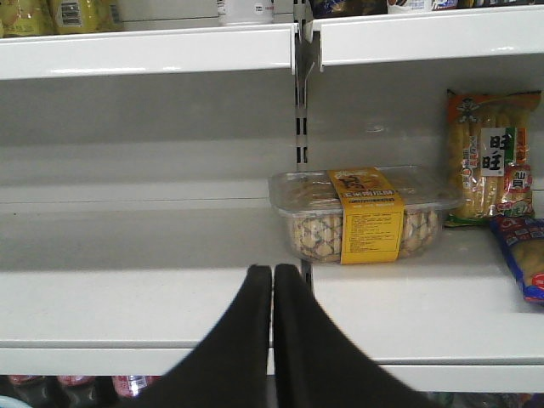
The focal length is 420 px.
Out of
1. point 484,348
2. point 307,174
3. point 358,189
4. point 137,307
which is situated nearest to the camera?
point 484,348

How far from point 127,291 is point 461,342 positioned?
1.229 feet

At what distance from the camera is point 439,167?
68.3cm

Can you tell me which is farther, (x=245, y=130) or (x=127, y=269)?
(x=245, y=130)

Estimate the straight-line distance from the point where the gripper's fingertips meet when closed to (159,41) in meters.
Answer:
0.274

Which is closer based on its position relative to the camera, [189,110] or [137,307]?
[137,307]

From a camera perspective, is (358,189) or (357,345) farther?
(358,189)

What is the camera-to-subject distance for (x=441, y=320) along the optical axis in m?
0.437

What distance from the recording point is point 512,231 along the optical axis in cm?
56.0

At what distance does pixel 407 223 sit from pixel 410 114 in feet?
0.727

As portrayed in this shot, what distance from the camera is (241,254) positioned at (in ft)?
1.895

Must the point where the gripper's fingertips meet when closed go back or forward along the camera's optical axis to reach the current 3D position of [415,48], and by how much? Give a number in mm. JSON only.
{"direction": "forward", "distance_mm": 168}

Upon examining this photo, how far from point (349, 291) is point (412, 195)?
14.8cm

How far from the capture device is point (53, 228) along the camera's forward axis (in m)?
0.707

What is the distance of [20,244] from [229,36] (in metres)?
0.526

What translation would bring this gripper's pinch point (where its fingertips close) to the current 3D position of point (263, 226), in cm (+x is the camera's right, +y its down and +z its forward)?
(-1.5, 2.6, 53.3)

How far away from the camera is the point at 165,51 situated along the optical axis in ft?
1.099

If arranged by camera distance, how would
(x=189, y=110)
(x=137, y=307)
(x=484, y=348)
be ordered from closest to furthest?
(x=484, y=348) < (x=137, y=307) < (x=189, y=110)

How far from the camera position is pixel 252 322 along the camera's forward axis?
8.5 centimetres

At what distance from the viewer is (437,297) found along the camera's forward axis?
471 mm

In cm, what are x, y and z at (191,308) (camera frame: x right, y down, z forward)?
(-9.1, 13.2, 47.3)

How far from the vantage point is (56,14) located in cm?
52.4

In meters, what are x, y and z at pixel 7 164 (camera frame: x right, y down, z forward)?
(-0.467, -0.046, 0.744)

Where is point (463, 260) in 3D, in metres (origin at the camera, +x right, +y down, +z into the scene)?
(0.244, 0.090, 0.542)

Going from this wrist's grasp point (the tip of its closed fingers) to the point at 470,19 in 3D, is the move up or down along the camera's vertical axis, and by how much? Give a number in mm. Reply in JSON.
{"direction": "up", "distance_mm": 145}

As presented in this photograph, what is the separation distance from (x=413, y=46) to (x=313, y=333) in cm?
25.7

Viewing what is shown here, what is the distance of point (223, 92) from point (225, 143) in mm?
84
